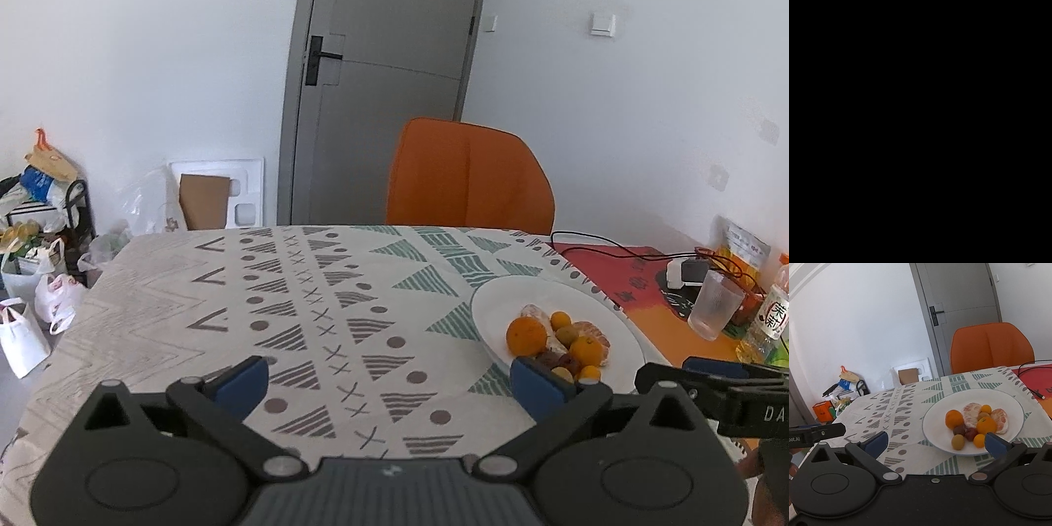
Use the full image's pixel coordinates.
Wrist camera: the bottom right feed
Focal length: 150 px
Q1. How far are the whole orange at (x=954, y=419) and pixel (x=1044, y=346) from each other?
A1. approximately 100.5 cm

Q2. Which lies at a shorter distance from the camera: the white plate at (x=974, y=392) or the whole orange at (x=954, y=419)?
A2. the whole orange

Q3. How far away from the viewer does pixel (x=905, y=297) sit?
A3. approximately 145.7 cm

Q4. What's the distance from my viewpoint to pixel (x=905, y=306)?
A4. approximately 151.0 cm

